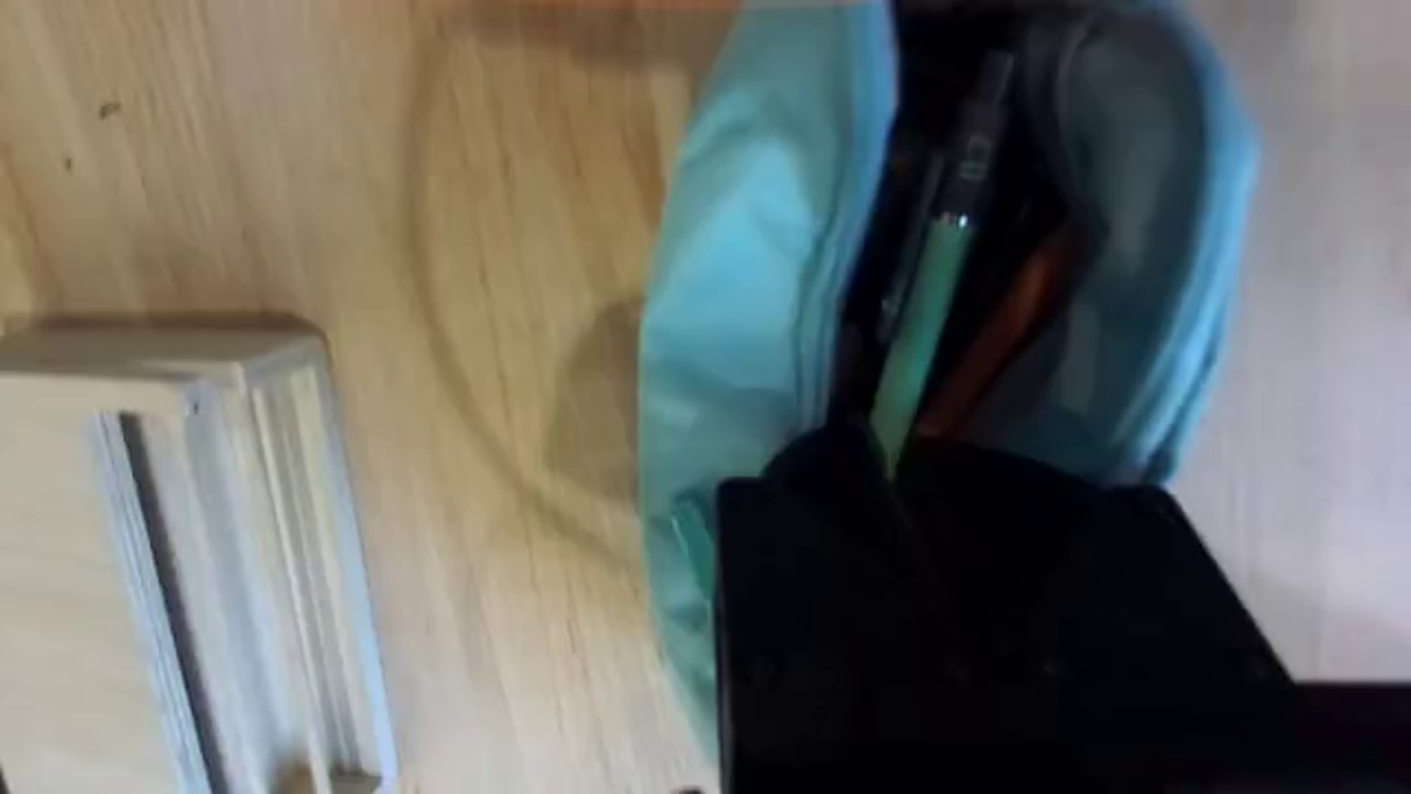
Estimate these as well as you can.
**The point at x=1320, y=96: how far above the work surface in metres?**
Around 0.000 m

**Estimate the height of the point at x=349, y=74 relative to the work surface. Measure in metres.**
Around 0.000 m

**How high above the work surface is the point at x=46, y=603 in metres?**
Around 0.056 m

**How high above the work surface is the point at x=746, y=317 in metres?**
Around 0.081 m

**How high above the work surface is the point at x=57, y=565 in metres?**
Around 0.057 m

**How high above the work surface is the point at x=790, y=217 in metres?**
Around 0.084 m

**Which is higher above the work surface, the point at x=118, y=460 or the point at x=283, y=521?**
The point at x=118, y=460

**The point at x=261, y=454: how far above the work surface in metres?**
Around 0.030 m

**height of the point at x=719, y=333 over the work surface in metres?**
Around 0.078 m

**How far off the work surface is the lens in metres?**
Around 0.245 m

